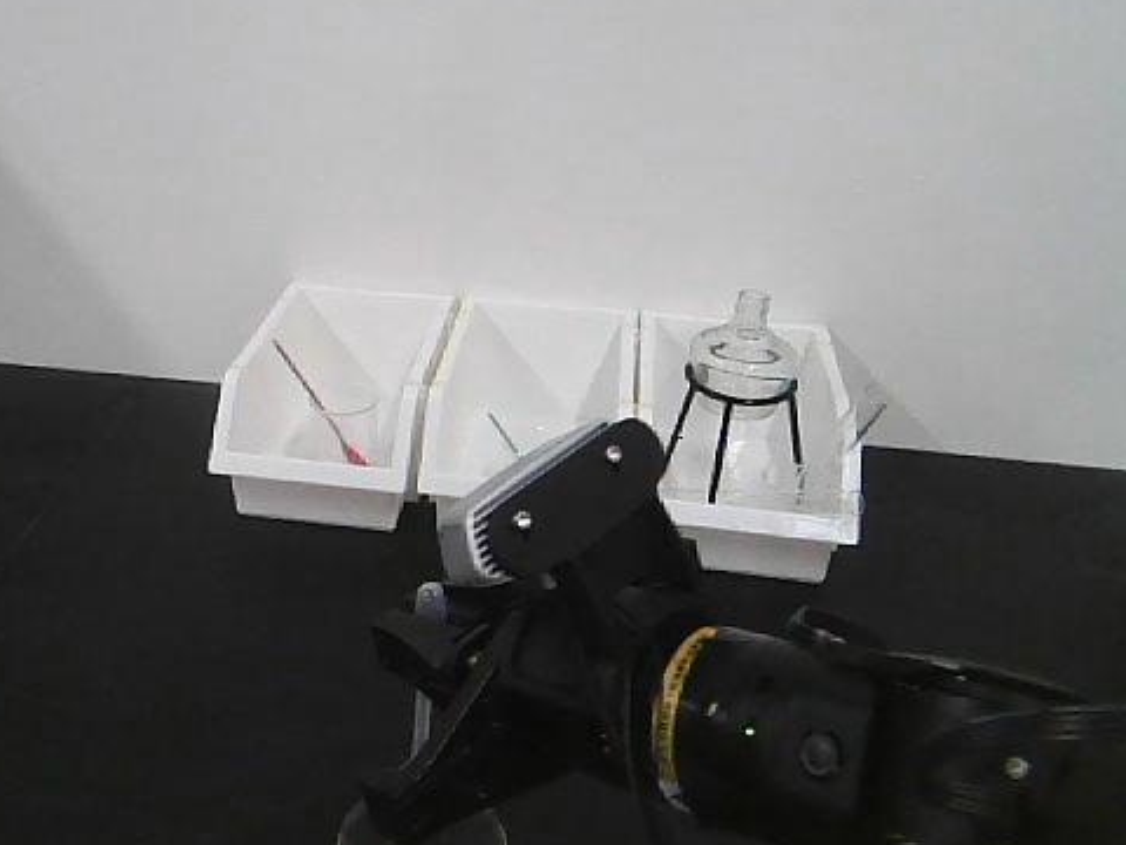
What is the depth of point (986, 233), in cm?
93.6
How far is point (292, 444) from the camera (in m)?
1.018
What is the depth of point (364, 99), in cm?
98.8
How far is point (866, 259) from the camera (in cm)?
96.4
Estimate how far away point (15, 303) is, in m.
1.137
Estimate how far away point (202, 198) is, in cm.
104.7
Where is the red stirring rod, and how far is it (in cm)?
(353, 456), 99.4 cm
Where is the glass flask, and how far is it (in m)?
(742, 367), 0.847 m
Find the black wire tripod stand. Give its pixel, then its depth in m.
(789, 393), 0.953 m
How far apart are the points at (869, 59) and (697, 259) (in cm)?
20.5
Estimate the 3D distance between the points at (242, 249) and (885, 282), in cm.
56.3
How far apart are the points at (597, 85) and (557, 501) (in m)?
0.643
